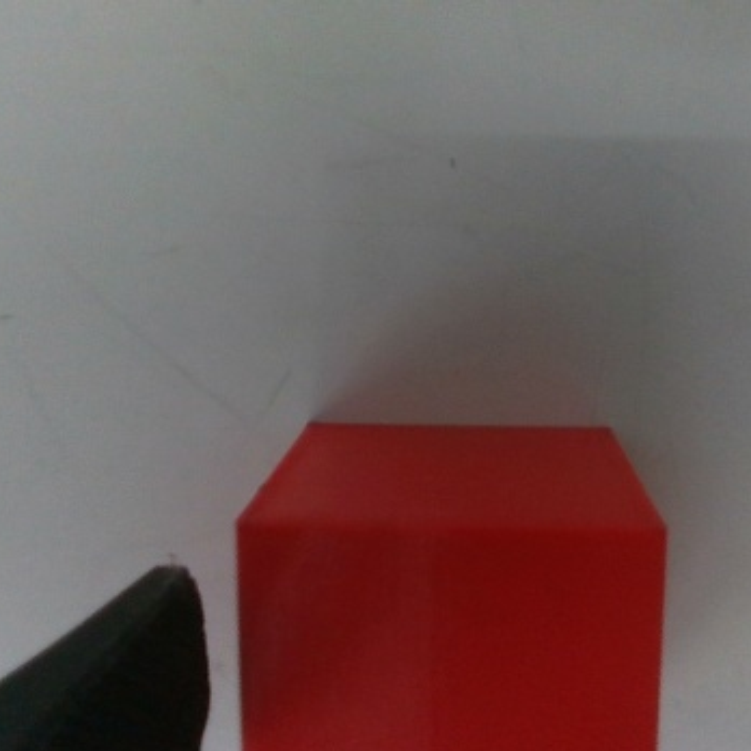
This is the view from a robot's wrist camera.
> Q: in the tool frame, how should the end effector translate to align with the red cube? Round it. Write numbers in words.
left: one centimetre, up: two centimetres
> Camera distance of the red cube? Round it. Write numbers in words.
eleven centimetres
